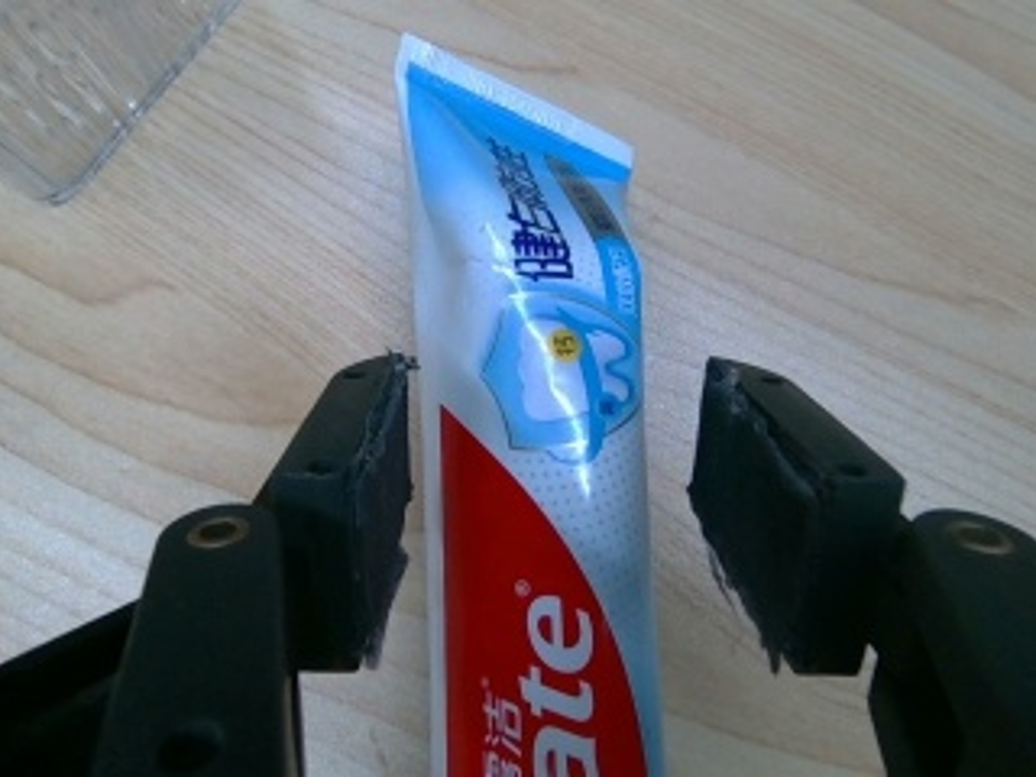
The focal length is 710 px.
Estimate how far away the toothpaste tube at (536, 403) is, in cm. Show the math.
Physical size ≈ 3.6 cm
Edge pixels: (421, 410), (638, 398)
Apparent size = √((638 − 421)² + (410 − 398)²) = 217 px
Distance from the camera = focal length × physical size / apparent size = 710 × 3.6 / 217 = 11.8 cm
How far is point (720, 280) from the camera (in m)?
0.157
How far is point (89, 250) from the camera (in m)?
0.157
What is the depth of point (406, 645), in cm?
13.8
